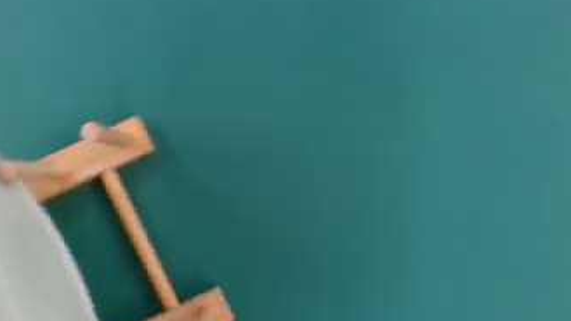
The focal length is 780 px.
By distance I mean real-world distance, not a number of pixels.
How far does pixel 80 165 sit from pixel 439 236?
22.0 centimetres

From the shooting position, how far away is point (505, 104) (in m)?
0.478

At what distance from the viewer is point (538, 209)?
47.7 cm

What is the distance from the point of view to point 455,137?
477 mm

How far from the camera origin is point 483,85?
1.569 ft

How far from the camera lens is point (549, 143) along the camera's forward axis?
0.478 meters

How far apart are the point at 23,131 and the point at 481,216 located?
0.281 m

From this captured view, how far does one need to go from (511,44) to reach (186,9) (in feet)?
0.638

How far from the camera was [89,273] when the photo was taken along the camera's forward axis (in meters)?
0.476

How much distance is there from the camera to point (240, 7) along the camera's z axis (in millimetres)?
476

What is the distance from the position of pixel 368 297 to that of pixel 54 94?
0.226 metres

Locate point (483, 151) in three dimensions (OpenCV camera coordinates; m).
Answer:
(0.118, -0.005, 0.477)

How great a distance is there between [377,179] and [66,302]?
19.7 cm

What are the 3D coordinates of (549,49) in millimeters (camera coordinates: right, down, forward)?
(156, -65, 480)

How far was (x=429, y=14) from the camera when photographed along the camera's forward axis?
47.9 centimetres

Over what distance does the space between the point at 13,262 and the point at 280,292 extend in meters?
0.182

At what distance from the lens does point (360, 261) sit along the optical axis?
1.553 ft

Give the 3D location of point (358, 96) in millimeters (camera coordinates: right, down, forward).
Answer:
(44, -38, 476)
